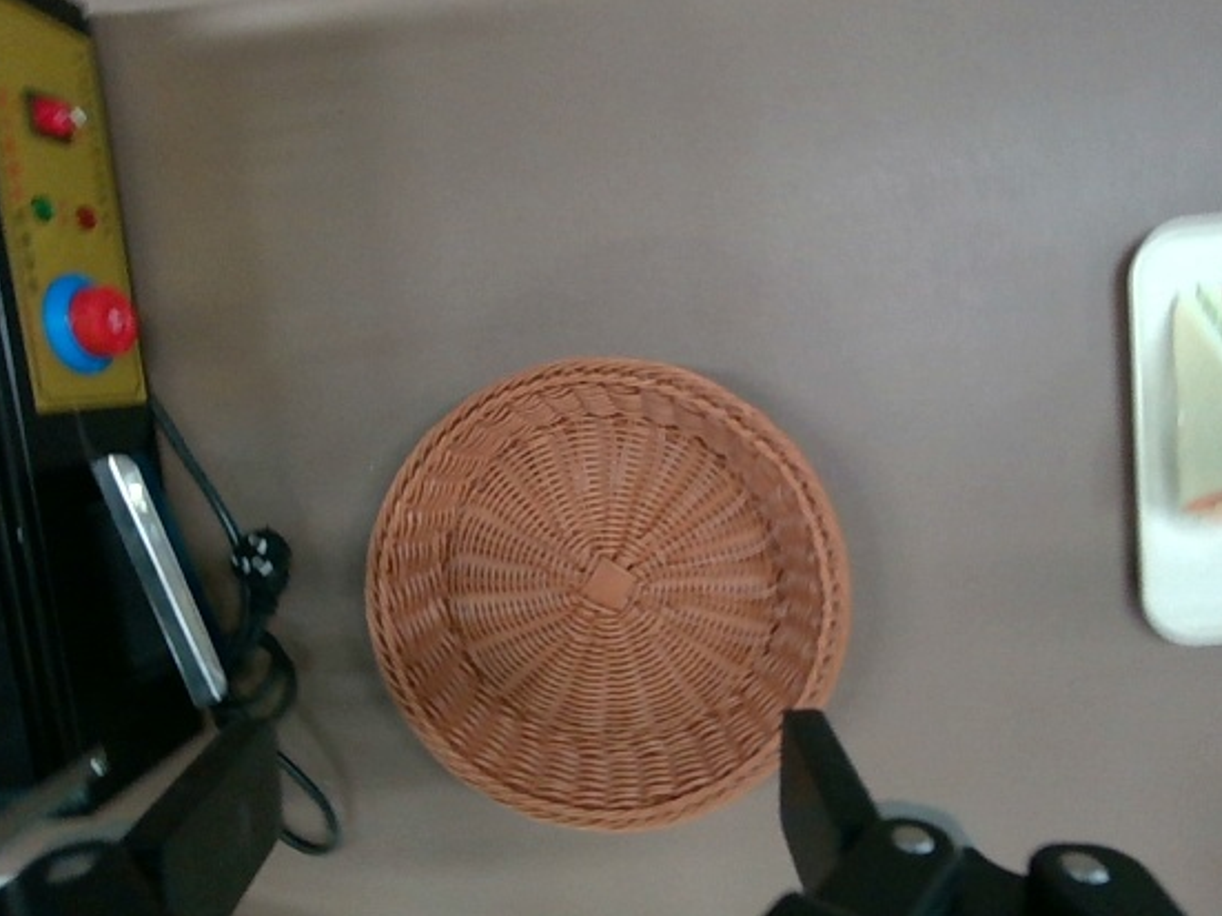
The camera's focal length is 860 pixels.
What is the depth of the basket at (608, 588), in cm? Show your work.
Actual span ≈ 29.0 cm
Edges: (367, 594), (848, 594)
Span in pixels = 848 − 367 = 481 px
Depth = focal length × actual span / span in pixels = 860 × 29.0 / 481 = 51.9 cm
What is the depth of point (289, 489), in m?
0.57
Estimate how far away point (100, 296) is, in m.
0.50
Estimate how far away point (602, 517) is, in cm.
55.3
